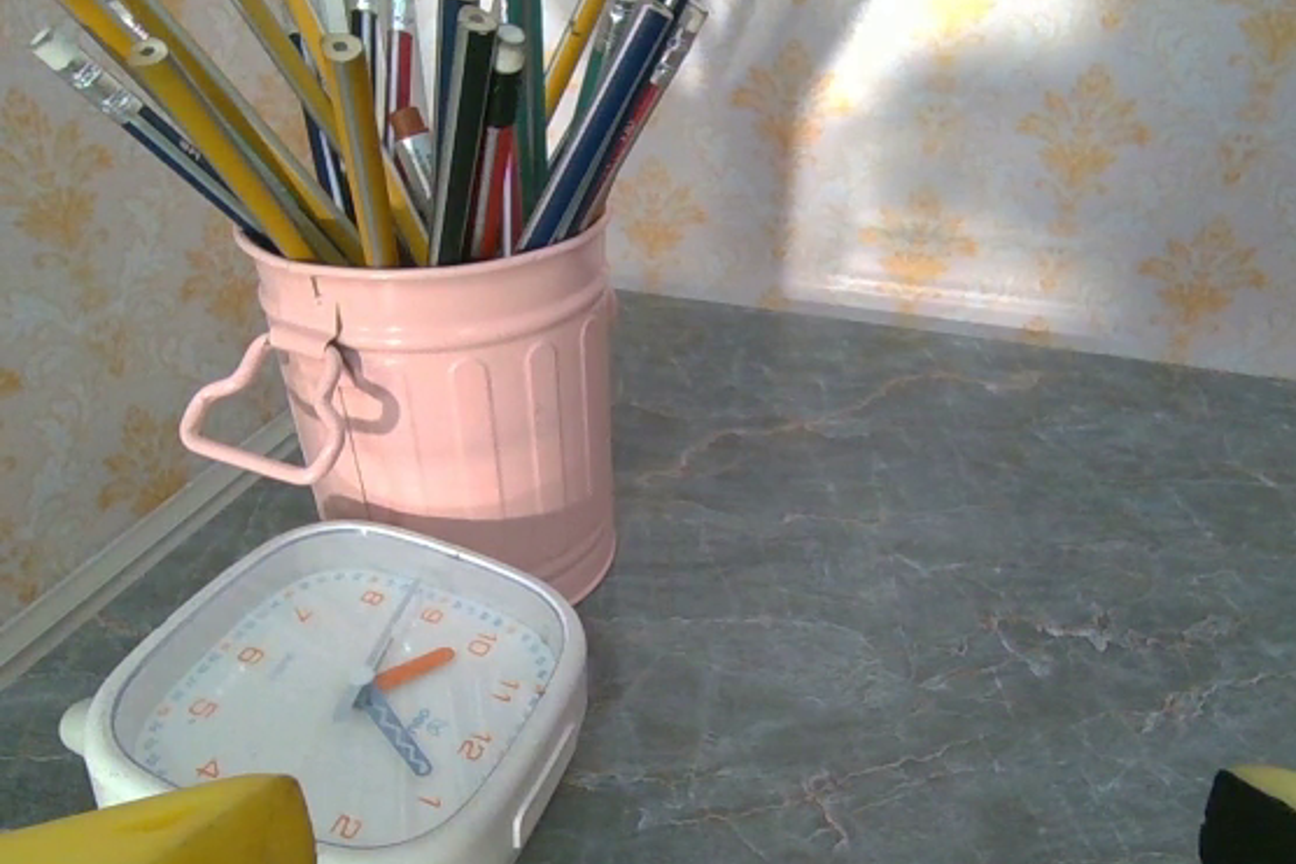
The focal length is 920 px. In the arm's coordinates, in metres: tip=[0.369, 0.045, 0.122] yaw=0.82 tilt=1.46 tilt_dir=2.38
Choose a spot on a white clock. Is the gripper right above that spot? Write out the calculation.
White clock: at (353, 725)
Going straight down, the gripper lands: below the image
Offset right in the image ≈ -0.081 m
Offset up in the image ≈ 0.079 m
Image right, in the arm's axes = (cos(yaw), sin(yaw)) = (cos(0.82), sin(0.82)) = (0.682, 0.731)
Image up, in the arm's axes = (-sin(yaw), cos(yaw)) = (-0.731, 0.682)
Move = offset right × image right + offset up × image up = -0.081 × (0.682, 0.731) + 0.079 × (-0.731, 0.682) = (-0.113, -0.005) m
Goal = tip + move = (0.369, 0.045) + (-0.113, -0.005) = (0.256, 0.040) m
Distance to move = √((-0.113)² + (-0.005)²) = 0.113 m
Lined up (within 0.02 m)? 0.113 ≥ 0.02, so no
